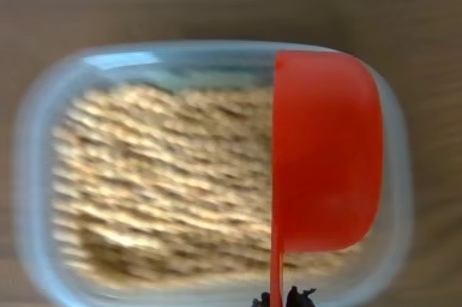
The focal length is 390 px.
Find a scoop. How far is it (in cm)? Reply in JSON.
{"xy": [328, 114], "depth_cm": 9.8}
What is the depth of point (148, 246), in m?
0.183
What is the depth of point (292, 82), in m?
0.100
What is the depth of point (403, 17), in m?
0.251
